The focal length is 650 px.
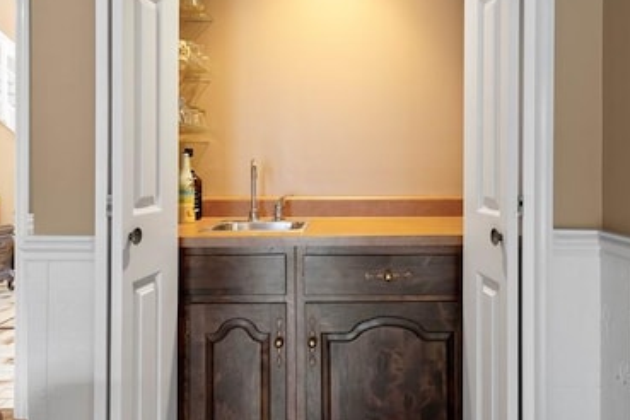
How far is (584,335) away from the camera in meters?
1.94

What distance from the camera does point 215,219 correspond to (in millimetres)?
2927

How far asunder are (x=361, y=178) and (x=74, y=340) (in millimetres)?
1438

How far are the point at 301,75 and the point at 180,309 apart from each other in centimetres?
124

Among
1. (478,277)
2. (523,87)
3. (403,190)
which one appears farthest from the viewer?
(403,190)

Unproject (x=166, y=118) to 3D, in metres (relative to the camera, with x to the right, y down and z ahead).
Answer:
(-0.46, -0.28, 2.04)

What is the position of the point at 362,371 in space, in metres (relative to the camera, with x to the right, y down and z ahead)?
(0.17, 0.55, 2.26)

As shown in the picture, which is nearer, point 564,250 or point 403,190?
point 564,250

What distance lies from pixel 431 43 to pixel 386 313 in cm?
134

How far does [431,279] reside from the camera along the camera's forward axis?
87.9 inches

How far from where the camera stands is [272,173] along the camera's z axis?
2.99m

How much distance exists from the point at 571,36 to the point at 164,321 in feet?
4.98

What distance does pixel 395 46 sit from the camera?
294 centimetres

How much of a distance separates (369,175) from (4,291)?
4.78m

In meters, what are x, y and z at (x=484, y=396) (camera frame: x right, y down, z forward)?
(0.50, 0.55, 1.95)

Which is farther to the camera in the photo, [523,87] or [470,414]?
[470,414]

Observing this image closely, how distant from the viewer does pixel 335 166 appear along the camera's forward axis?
117 inches

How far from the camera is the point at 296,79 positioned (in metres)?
2.95

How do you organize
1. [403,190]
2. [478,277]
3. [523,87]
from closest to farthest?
[523,87], [478,277], [403,190]

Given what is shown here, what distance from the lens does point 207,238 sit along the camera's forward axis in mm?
2256

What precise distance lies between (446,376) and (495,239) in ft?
2.23

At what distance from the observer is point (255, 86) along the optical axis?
296 cm

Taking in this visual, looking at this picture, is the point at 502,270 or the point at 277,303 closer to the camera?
the point at 502,270
